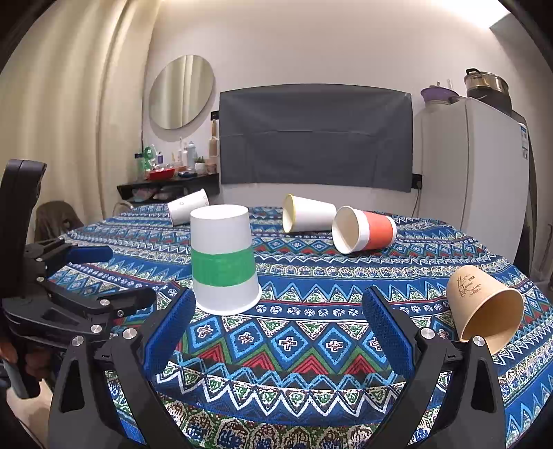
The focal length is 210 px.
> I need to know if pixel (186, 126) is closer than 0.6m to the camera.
no
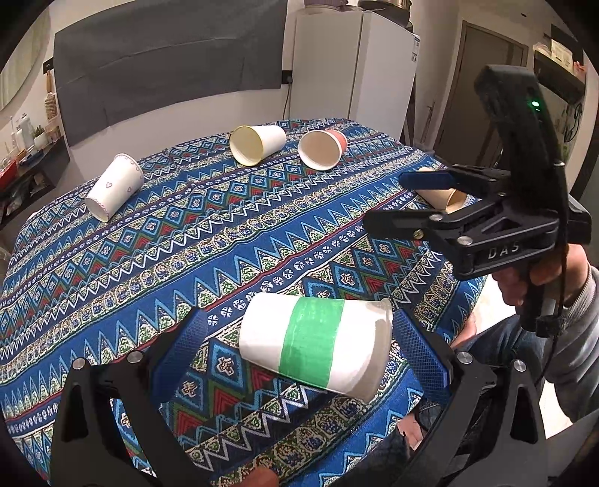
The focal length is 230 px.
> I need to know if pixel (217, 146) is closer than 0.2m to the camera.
no
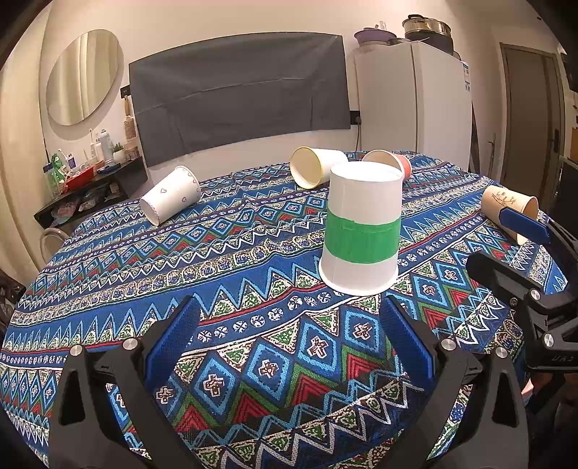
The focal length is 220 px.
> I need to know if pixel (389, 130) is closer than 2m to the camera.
yes
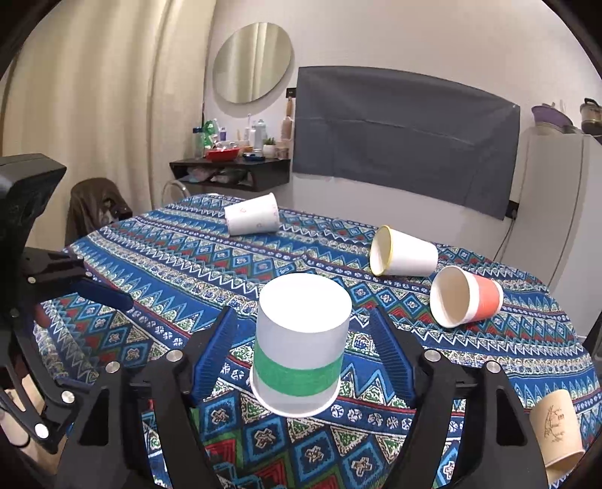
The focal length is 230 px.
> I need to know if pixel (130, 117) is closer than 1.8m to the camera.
yes
